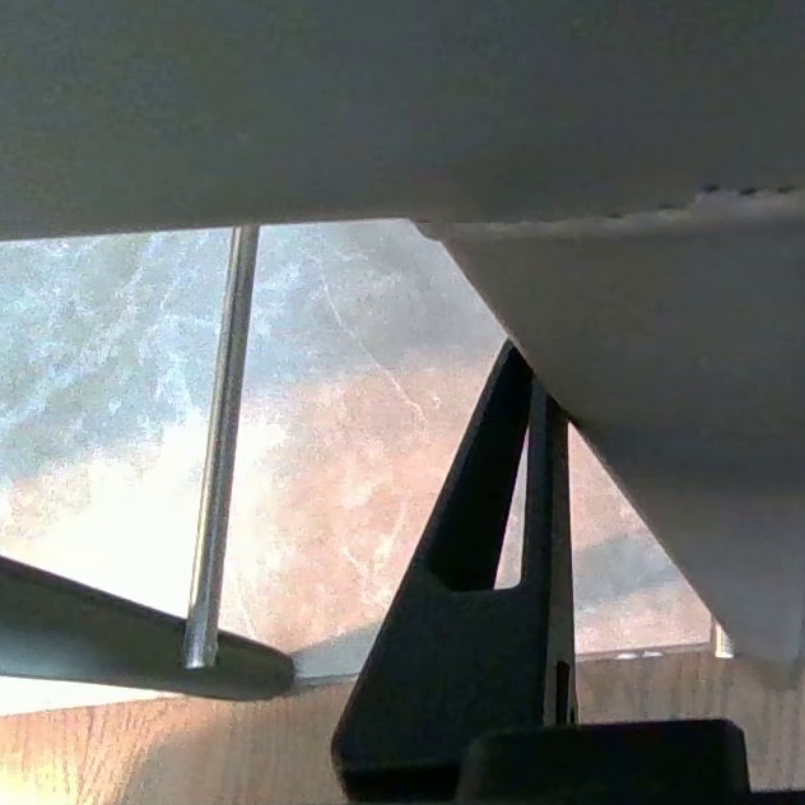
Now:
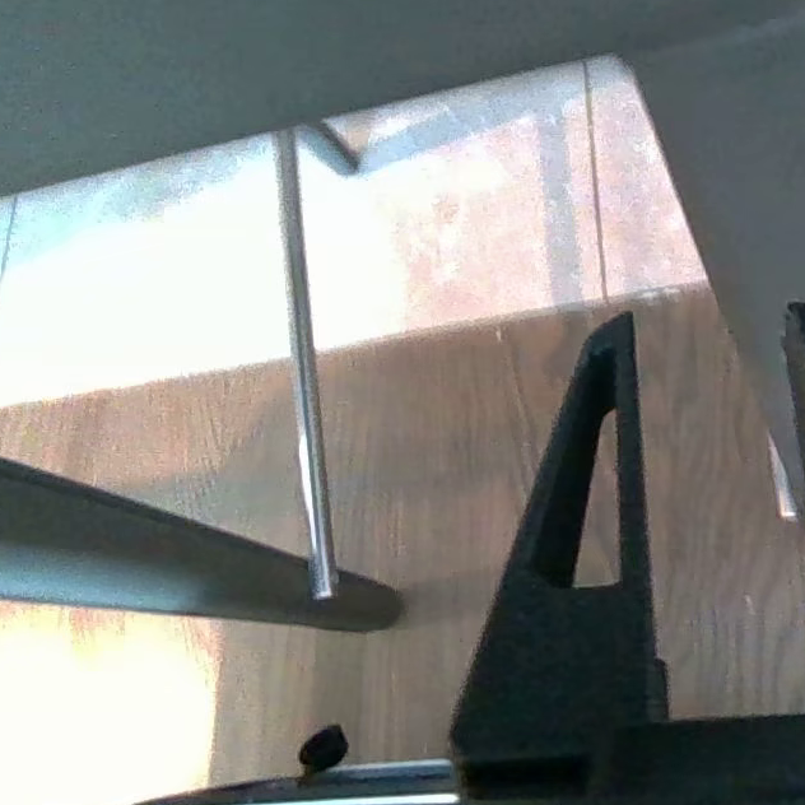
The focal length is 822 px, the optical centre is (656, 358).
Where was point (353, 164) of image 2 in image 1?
hidden
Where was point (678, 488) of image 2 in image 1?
out of view
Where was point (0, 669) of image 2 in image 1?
out of view
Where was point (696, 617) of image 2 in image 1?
out of view
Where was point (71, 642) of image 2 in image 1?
out of view
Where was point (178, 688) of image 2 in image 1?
out of view
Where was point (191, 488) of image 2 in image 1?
out of view
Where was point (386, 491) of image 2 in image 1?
out of view
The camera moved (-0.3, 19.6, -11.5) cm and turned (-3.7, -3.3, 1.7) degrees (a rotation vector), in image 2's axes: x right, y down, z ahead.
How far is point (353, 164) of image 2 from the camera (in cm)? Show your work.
In image 1: hidden, so can't triangulate
Estimated depth ≈ 77.2 cm
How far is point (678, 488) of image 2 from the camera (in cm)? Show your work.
In image 1: out of view, so can't triangulate
Estimated depth ≈ 61.3 cm
